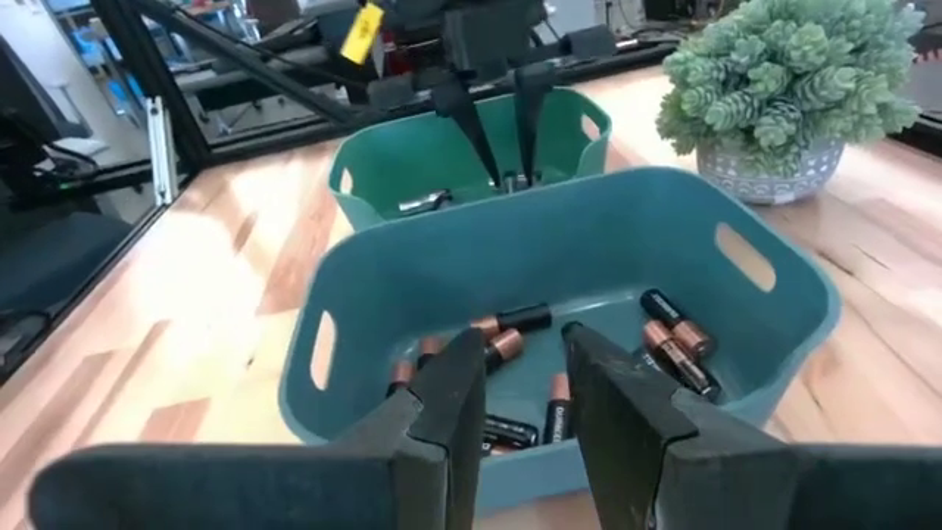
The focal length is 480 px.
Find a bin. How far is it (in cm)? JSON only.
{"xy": [574, 243], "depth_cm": 27.7}
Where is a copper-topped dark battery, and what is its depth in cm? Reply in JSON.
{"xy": [663, 309], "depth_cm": 26.0}
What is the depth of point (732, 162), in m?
0.33
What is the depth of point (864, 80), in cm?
26.1
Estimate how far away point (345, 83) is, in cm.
100.7
